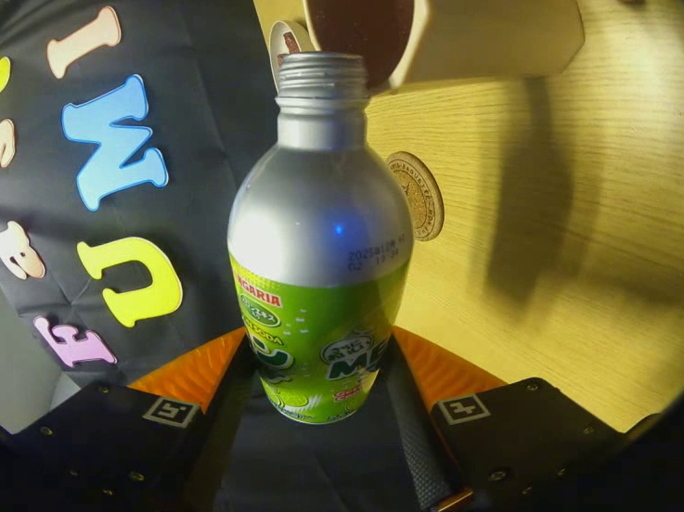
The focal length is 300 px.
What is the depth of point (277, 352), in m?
0.101
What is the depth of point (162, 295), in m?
0.751
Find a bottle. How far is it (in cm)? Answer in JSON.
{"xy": [319, 237], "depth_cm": 7.8}
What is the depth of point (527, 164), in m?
0.144
